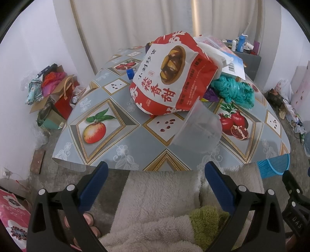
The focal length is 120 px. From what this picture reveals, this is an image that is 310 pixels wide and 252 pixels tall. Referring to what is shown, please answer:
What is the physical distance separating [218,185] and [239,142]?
0.158 meters

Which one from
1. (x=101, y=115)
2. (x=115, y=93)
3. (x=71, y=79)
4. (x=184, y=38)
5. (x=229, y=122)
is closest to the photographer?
(x=184, y=38)

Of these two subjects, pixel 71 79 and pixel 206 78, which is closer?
pixel 206 78

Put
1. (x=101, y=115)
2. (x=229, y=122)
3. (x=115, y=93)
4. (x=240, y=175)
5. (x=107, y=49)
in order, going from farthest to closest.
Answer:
1. (x=107, y=49)
2. (x=115, y=93)
3. (x=101, y=115)
4. (x=229, y=122)
5. (x=240, y=175)

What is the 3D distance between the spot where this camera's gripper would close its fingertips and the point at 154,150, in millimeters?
72

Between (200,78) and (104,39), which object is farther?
(104,39)

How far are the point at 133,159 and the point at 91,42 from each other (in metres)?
1.375

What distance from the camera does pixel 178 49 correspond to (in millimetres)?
158

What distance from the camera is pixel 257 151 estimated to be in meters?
0.171

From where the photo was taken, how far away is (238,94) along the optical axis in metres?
0.228

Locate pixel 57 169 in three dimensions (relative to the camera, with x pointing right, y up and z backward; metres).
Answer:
(-0.793, -0.314, -0.696)

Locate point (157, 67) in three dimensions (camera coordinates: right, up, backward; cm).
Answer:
(0.5, 11.8, -20.0)

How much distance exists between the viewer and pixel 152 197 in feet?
0.599

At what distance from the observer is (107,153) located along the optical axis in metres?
0.207

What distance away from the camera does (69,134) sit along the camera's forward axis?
235 mm

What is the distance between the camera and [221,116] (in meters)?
0.228

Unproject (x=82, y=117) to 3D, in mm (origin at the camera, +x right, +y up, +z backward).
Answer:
(-186, 34, -263)

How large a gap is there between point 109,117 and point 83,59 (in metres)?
1.229

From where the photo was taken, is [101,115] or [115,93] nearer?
[101,115]

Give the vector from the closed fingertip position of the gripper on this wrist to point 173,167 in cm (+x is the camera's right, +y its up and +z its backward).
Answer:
(2.9, -2.4, -5.2)

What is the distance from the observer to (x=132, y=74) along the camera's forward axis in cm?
29.9

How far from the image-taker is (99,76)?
1.262ft

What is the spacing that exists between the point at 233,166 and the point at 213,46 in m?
0.326

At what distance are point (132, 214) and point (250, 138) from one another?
273mm

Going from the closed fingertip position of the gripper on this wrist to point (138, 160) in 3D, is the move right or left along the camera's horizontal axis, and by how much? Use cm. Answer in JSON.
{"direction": "left", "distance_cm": 2.7}

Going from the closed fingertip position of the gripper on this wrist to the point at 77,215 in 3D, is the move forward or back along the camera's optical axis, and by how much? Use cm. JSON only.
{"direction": "back", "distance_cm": 8.9}

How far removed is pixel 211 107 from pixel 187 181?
0.166m
